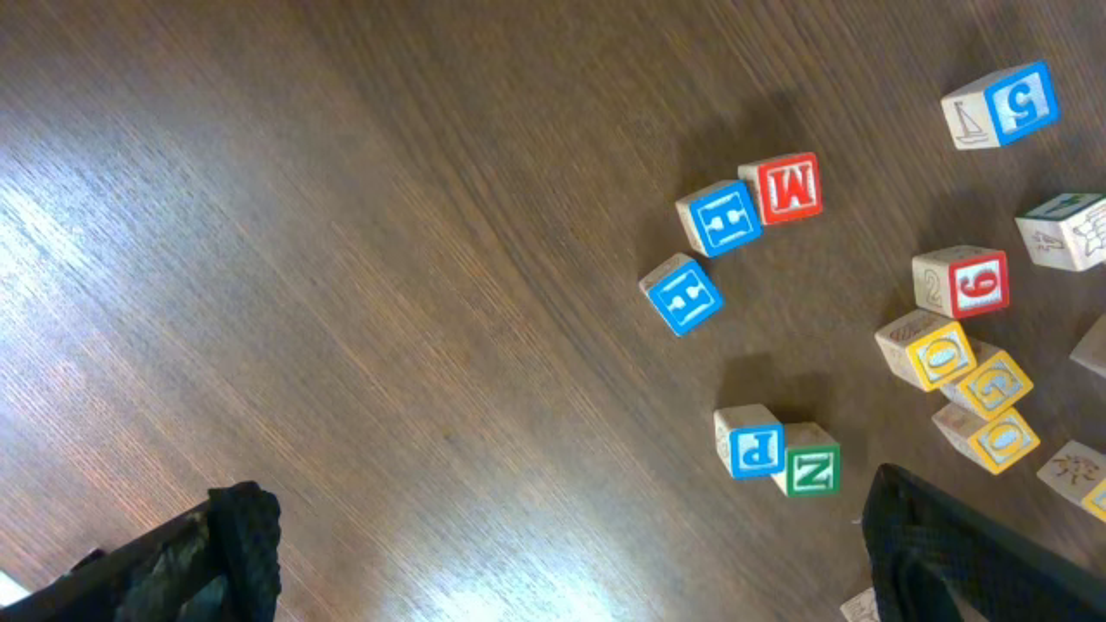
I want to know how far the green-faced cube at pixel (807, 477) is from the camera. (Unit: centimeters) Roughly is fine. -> 31
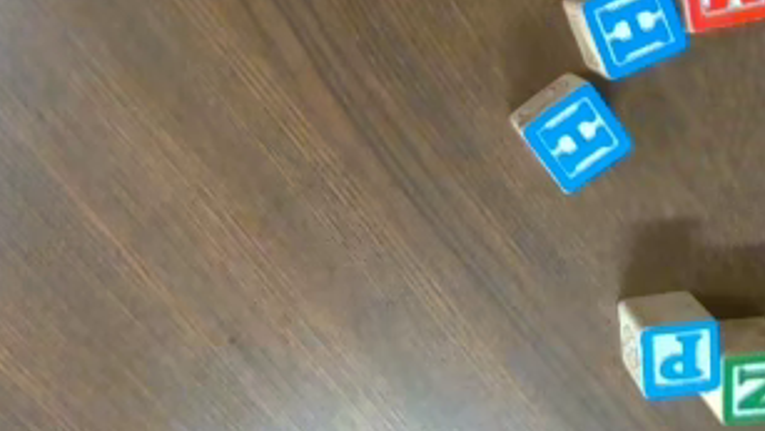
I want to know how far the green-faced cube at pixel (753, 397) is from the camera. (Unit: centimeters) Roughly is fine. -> 31
